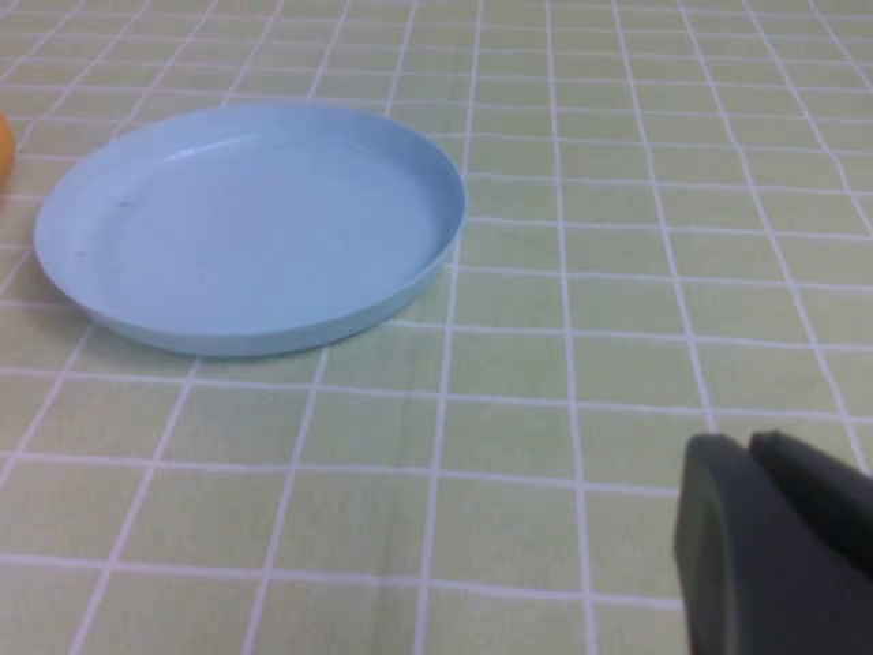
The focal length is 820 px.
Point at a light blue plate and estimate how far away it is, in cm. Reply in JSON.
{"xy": [235, 231], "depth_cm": 37.2}
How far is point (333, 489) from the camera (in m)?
0.273
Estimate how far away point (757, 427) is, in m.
0.298
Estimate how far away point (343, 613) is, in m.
0.241
